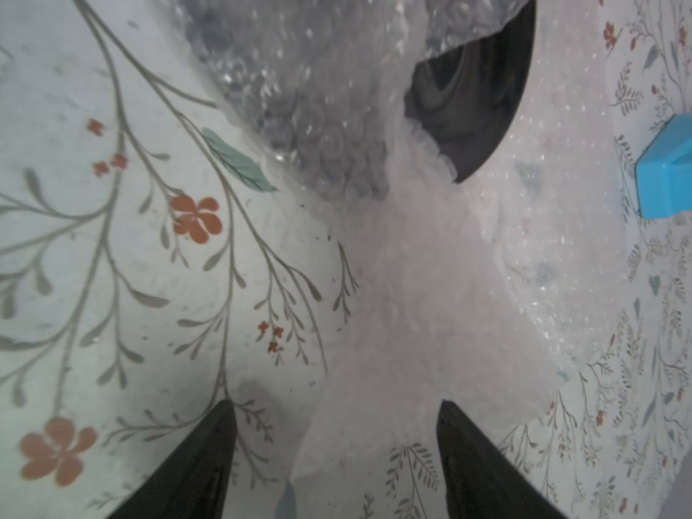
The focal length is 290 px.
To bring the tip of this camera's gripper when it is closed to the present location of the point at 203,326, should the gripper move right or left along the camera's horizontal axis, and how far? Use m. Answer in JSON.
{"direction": "left", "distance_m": 0.046}

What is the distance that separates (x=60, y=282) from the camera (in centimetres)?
7.9

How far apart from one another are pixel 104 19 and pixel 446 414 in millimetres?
145

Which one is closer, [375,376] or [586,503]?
[375,376]

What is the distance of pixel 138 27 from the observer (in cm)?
8.1

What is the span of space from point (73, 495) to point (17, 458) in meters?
0.019

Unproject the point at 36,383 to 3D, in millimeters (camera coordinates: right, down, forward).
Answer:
(-87, 32, 79)

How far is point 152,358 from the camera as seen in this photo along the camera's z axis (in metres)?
0.092

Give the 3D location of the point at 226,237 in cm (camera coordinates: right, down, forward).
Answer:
(-4.1, -0.7, 9.9)

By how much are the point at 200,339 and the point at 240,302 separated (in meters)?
0.017

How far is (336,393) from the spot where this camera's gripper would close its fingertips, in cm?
3.1

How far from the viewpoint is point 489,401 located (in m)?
0.181

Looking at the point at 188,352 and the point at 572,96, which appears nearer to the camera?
the point at 188,352

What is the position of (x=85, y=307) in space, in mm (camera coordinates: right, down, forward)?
(-76, 13, 82)

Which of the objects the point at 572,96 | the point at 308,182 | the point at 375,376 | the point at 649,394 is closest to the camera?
the point at 308,182

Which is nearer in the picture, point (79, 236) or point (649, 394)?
point (79, 236)

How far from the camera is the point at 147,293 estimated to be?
0.089m

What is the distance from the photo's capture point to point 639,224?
26.0cm

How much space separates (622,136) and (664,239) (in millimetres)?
135

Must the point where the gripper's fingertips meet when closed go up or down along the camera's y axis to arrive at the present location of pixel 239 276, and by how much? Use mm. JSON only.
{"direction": "up", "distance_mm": 43}

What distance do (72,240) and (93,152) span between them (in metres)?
0.024

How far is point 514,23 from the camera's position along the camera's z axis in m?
0.134

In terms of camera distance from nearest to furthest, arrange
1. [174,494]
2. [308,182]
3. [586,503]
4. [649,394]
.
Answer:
[174,494] → [308,182] → [586,503] → [649,394]

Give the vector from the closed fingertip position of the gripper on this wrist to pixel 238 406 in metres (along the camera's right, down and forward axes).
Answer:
(-0.038, 0.002, 0.011)

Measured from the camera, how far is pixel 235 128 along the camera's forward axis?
96 mm

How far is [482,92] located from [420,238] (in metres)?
0.072

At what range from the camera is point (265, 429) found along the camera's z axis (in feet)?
0.371
